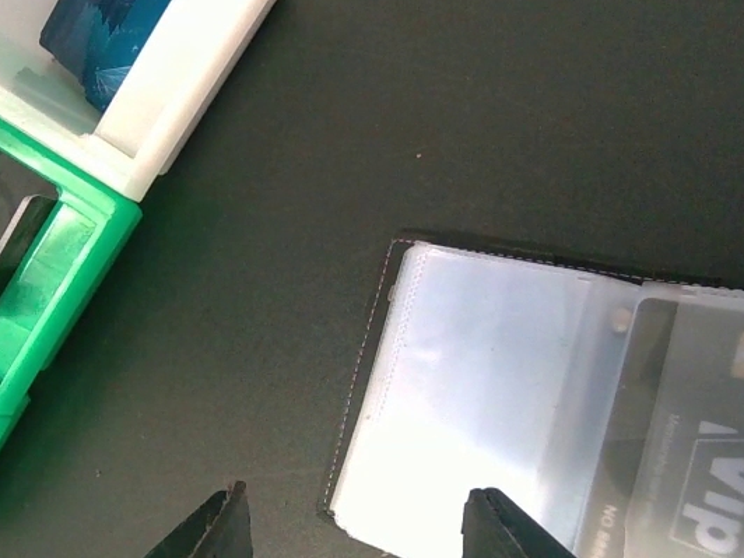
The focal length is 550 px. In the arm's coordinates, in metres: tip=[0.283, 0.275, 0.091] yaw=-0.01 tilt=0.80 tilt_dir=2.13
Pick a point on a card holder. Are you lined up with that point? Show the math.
Card holder: pixel (487, 411)
Where the gripper would land if lowered straight down: (488, 482)
Error right in the image ≈ 0.004 m
Error up in the image ≈ 0.021 m
Image right, in the arm's axes = (cos(yaw), sin(yaw)) = (cos(-0.01), sin(-0.01)) = (1.000, -0.010)
Image up, in the arm's axes = (-sin(yaw), cos(yaw)) = (0.010, 1.000)
Move = error right × image right + error up × image up = 0.004 × (1.000, -0.010) + 0.021 × (0.010, 1.000) = (0.004, 0.021) m
New position = tip + move = (0.283, 0.275) + (0.004, 0.021) = (0.287, 0.296) m
Distance to move = √(0.004² + 0.021²) = 0.021 m
Lined up (within 0.02 m)? 0.021 ≥ 0.02, so no
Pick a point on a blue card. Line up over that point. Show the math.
Blue card: pixel (111, 32)
Where the gripper would land if lowered straight down: (488, 482)
Error right in the image ≈ -0.165 m
Error up in the image ≈ 0.206 m
Image right, in the arm's axes = (cos(yaw), sin(yaw)) = (cos(-0.01), sin(-0.01)) = (1.000, -0.010)
Image up, in the arm's axes = (-sin(yaw), cos(yaw)) = (0.010, 1.000)
Move = error right × image right + error up × image up = -0.165 × (1.000, -0.010) + 0.206 × (0.010, 1.000) = (-0.163, 0.208) m
New position = tip + move = (0.283, 0.275) + (-0.163, 0.208) = (0.120, 0.483) m
Distance to move = √((-0.163)² + 0.208²) = 0.264 m
Lined up to begin with (within 0.02 m)? 0.264 ≥ 0.02, so no
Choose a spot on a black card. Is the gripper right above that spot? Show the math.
Black card: pixel (711, 480)
Where the gripper would land if lowered straight down: (488, 482)
Error right in the image ≈ 0.057 m
Error up in the image ≈ 0.003 m
Image right, in the arm's axes = (cos(yaw), sin(yaw)) = (cos(-0.01), sin(-0.01)) = (1.000, -0.010)
Image up, in the arm's axes = (-sin(yaw), cos(yaw)) = (0.010, 1.000)
Move = error right × image right + error up × image up = 0.057 × (1.000, -0.010) + 0.003 × (0.010, 1.000) = (0.057, 0.002) m
New position = tip + move = (0.283, 0.275) + (0.057, 0.002) = (0.340, 0.277) m
Distance to move = √(0.057² + 0.002²) = 0.057 m
Lined up (within 0.02 m)? 0.057 ≥ 0.02, so no
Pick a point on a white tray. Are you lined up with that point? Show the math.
White tray: pixel (181, 74)
Where the gripper would land if lowered straight down: (488, 482)
Error right in the image ≈ -0.106 m
Error up in the image ≈ 0.156 m
Image right, in the arm's axes = (cos(yaw), sin(yaw)) = (cos(-0.01), sin(-0.01)) = (1.000, -0.010)
Image up, in the arm's axes = (-sin(yaw), cos(yaw)) = (0.010, 1.000)
Move = error right × image right + error up × image up = -0.106 × (1.000, -0.010) + 0.156 × (0.010, 1.000) = (-0.104, 0.157) m
New position = tip + move = (0.283, 0.275) + (-0.104, 0.157) = (0.179, 0.432) m
Distance to move = √((-0.104)² + 0.157²) = 0.188 m
Lined up (within 0.02 m)? 0.188 ≥ 0.02, so no
